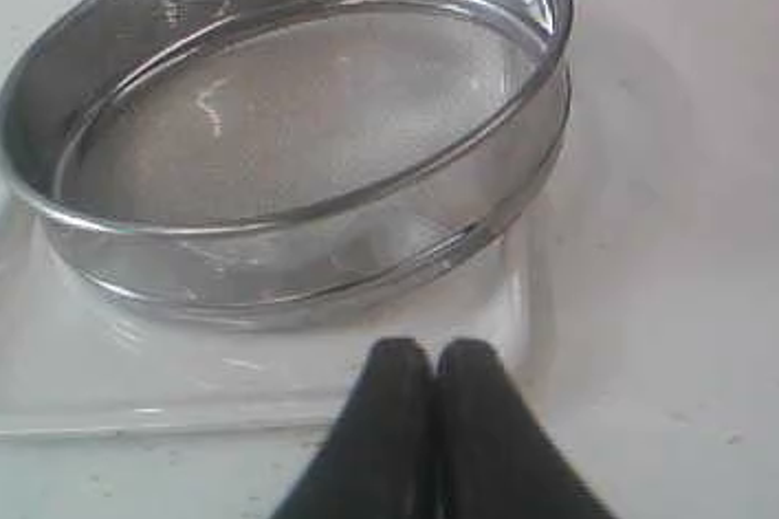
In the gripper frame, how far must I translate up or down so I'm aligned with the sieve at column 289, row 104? down 70 mm
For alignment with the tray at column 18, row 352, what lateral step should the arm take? left 129 mm
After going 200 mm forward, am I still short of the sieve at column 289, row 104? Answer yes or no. yes
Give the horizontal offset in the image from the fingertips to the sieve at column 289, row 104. left 49 mm
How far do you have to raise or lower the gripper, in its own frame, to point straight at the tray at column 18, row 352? down 119 mm
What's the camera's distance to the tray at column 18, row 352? 359 mm
